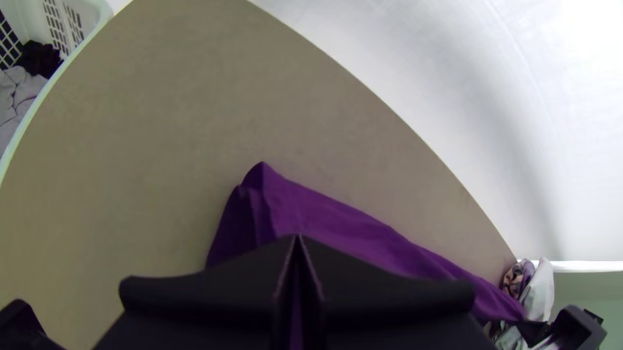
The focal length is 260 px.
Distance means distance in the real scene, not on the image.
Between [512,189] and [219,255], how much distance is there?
0.614 m

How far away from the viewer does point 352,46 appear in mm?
359

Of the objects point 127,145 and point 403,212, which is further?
point 403,212

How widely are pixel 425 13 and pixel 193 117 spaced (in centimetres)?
30.3

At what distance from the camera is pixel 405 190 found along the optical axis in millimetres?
337

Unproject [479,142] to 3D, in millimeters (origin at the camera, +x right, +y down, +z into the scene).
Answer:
(321, -61, 408)

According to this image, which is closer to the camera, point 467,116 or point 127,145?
point 127,145

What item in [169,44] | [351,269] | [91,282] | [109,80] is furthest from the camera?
[169,44]

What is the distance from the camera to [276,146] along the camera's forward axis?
260 millimetres

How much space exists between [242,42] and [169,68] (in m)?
0.088

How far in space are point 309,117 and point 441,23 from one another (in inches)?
8.56

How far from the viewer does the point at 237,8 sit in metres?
0.258

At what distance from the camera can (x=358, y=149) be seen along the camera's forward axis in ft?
1.007

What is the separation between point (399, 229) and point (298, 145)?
176 millimetres

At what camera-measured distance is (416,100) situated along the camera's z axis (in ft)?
1.312

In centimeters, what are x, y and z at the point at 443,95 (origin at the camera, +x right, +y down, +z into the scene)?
(21.8, -12.9, 36.3)

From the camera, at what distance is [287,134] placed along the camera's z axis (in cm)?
26.8

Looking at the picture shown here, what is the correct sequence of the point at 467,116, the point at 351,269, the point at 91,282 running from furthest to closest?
the point at 467,116 → the point at 91,282 → the point at 351,269

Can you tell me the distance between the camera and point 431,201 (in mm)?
362

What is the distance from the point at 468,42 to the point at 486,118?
15.2 centimetres

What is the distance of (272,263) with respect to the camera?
68mm

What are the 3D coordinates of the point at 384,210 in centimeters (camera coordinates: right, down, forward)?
(9.4, 4.5, 31.6)

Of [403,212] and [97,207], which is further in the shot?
[403,212]
